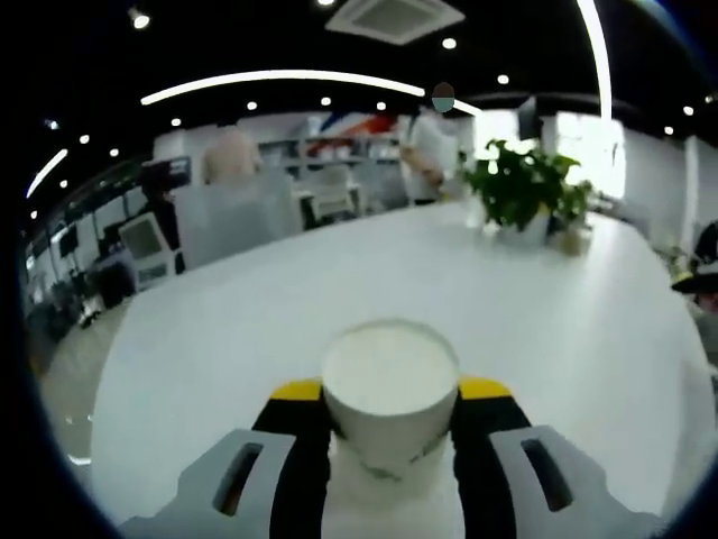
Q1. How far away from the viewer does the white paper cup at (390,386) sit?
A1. Roughly 0.074 metres.

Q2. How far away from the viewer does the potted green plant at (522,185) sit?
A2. Roughly 0.480 metres.

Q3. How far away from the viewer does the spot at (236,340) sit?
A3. Roughly 0.302 metres.

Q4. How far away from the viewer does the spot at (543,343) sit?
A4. Roughly 0.261 metres.

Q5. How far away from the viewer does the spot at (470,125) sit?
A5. Roughly 5.015 metres.

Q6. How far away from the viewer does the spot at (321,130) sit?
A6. Roughly 4.407 metres.

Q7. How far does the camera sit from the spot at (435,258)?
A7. Roughly 0.539 metres.

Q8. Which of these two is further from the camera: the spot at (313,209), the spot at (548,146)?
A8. The spot at (548,146).

